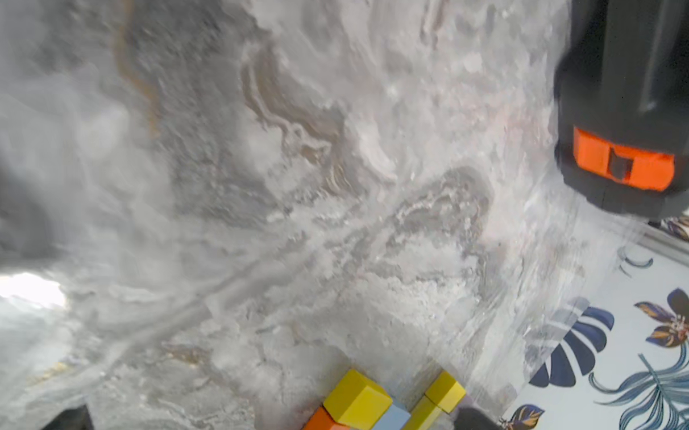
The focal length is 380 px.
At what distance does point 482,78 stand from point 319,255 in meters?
0.117

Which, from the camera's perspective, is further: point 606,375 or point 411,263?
point 606,375

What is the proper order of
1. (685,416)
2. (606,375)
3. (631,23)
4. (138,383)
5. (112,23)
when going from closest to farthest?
(112,23), (138,383), (631,23), (685,416), (606,375)

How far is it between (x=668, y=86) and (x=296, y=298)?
0.209 m

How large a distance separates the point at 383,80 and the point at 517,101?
12.1 cm

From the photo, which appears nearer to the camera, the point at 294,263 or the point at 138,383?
the point at 138,383

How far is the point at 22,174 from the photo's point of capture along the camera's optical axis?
83 mm

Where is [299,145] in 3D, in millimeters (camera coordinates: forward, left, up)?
(142, 18, 24)

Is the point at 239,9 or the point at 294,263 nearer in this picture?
the point at 239,9

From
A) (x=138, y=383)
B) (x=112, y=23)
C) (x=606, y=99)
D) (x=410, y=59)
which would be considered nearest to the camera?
(x=112, y=23)

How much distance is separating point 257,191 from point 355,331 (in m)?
0.131

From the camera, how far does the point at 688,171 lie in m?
0.260

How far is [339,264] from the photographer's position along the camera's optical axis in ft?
0.641

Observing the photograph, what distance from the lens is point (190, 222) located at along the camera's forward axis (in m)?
0.124

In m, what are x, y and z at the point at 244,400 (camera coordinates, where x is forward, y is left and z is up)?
(0.192, 0.053, -0.091)

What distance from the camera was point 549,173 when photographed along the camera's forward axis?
1.109 ft

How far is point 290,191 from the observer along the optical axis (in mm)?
150

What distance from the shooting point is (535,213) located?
0.361 metres

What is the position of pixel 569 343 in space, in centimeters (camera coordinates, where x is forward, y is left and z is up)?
(88.6, -44.7, -24.8)

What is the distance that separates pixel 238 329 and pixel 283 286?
0.027 m

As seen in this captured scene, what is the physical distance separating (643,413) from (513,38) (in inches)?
33.51

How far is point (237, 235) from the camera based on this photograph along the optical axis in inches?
5.53

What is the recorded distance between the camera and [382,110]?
165 millimetres
